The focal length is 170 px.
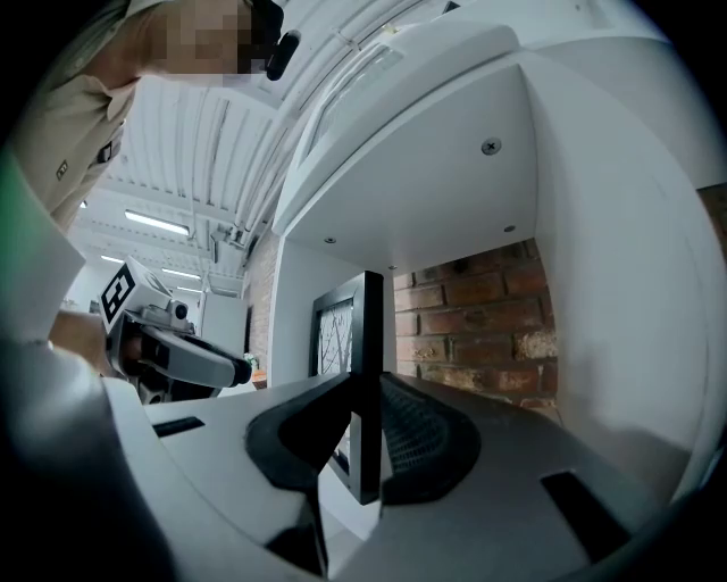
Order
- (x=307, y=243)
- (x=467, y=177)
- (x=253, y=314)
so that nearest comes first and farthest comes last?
(x=467, y=177)
(x=307, y=243)
(x=253, y=314)

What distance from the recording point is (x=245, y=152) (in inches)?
53.76

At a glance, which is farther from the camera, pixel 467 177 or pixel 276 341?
pixel 276 341

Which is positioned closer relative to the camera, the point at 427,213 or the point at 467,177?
the point at 467,177

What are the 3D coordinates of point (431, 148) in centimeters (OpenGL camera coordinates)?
(4.5, 9.4, -9.2)

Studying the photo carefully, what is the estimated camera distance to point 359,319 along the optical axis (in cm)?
11.1

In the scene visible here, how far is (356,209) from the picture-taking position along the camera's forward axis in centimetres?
15.7

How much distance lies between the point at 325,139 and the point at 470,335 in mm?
380

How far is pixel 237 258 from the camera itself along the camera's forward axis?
10.198 feet

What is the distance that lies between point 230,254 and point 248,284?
119.0cm

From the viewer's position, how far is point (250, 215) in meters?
1.85

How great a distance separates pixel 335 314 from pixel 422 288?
0.30 m

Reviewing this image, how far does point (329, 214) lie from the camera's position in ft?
0.53

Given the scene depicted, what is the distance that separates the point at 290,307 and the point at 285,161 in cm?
166.4

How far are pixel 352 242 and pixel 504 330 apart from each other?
0.994 feet

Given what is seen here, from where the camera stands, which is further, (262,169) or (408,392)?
(262,169)

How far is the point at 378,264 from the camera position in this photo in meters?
0.28

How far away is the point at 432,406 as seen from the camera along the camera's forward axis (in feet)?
0.20

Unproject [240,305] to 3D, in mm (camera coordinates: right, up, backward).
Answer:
(-1523, -200, -1827)

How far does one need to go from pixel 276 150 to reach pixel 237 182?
42.93 inches

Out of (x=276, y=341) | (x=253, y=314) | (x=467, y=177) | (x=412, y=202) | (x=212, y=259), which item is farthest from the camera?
(x=212, y=259)

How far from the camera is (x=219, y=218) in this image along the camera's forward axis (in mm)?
2111

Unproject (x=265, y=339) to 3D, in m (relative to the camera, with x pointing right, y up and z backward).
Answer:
(-0.835, -0.424, -1.293)

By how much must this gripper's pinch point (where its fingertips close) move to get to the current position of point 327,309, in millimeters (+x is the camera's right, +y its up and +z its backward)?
(-25, 35, -39)

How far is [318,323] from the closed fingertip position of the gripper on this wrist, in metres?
0.06

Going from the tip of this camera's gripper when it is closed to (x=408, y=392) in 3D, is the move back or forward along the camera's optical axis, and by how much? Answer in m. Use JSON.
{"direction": "back", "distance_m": 0.030}

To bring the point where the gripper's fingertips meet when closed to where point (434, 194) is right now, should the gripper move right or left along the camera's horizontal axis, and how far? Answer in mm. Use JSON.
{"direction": "right", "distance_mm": 69}
